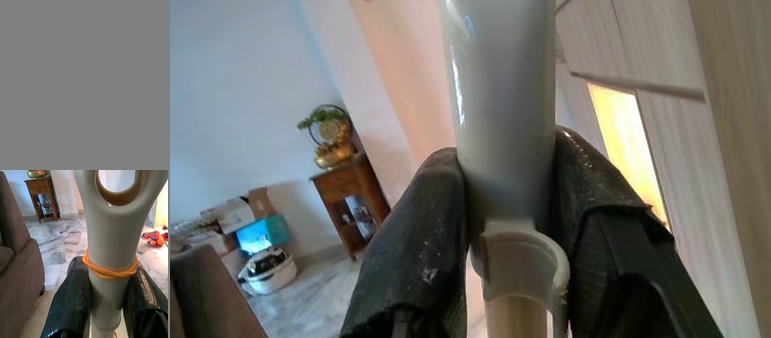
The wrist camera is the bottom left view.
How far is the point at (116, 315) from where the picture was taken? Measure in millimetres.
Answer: ~85 mm.
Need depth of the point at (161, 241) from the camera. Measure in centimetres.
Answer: ~145.6 cm.
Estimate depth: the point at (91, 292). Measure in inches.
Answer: ~2.9 in.
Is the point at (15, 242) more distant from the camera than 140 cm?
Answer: No.
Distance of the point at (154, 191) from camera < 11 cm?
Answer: Yes.
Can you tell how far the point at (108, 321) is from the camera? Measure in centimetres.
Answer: ~8.7 cm.
